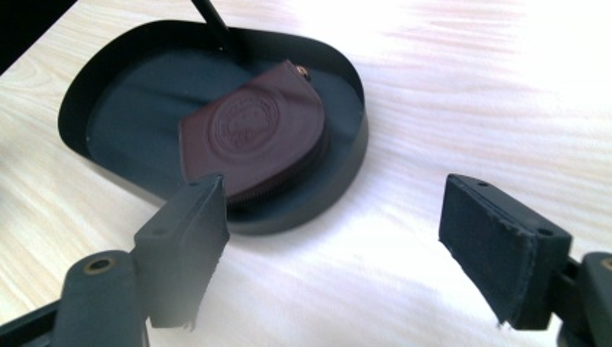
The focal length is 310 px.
Q: Quick check: width of the brown pouch at (253, 139) (inches)? Answer in a sentence.
A: I'd estimate 4.1in.
Q: Identify whichever of the dark oval tray at (162, 70) and the brown pouch at (253, 139) lies farther from the camera. Answer in a sentence.
A: My answer is the dark oval tray.
